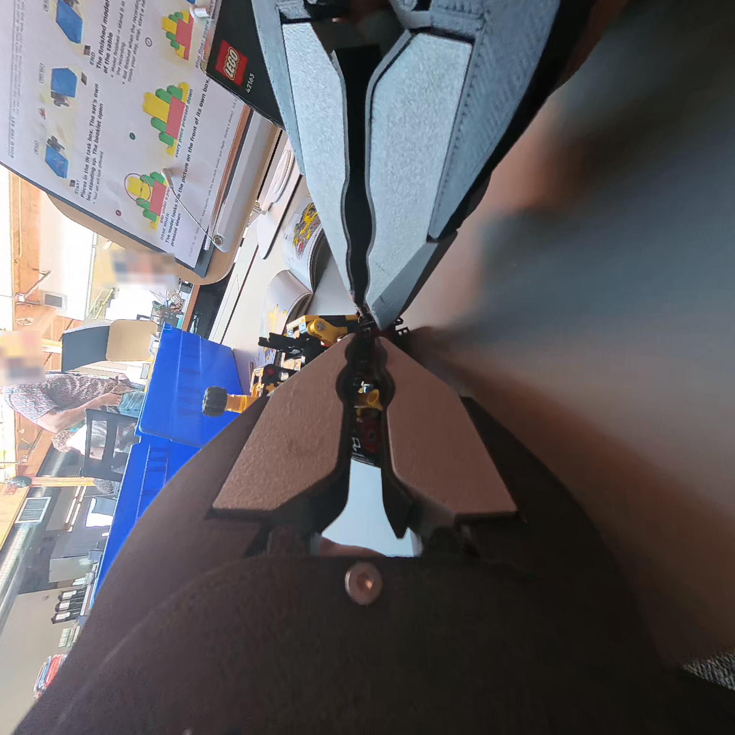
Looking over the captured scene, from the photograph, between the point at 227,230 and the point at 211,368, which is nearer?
the point at 227,230

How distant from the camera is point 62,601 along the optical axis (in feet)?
15.17

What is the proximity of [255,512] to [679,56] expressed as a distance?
170mm

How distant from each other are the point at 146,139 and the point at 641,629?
19.90 inches

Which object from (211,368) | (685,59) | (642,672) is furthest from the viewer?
(211,368)

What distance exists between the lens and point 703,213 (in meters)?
0.08

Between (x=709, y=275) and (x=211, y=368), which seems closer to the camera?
(x=709, y=275)

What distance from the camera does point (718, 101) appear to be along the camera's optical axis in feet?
0.27

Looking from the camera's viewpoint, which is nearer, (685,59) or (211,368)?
(685,59)

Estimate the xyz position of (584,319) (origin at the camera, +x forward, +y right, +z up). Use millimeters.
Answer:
(97, 68, 15)

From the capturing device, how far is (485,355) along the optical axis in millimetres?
123

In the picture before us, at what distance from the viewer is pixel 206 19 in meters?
0.30

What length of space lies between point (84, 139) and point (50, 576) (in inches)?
271.10

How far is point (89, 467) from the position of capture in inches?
58.46

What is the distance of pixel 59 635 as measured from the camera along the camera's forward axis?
4497 mm

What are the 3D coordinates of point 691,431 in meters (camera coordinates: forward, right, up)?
(0.073, 0.077, -0.015)

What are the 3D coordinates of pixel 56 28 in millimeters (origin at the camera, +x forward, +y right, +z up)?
(308, -310, 338)

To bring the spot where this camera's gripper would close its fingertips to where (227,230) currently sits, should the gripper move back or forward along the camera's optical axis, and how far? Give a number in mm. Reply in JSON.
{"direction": "forward", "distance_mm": 209}

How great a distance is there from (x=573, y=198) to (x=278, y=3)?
0.11 m

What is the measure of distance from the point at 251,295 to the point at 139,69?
10.50 inches

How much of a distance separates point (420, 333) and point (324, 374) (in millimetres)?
70

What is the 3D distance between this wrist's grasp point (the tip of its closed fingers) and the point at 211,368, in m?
0.35

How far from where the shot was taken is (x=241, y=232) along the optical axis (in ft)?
1.24

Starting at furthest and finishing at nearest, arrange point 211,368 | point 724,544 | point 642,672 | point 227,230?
point 211,368 → point 227,230 → point 724,544 → point 642,672

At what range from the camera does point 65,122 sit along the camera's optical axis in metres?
0.34

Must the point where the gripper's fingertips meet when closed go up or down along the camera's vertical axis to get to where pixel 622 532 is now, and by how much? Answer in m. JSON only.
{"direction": "down", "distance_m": 0.057}

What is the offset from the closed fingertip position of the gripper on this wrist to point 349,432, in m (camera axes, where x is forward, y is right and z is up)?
(-0.068, -0.005, -0.033)
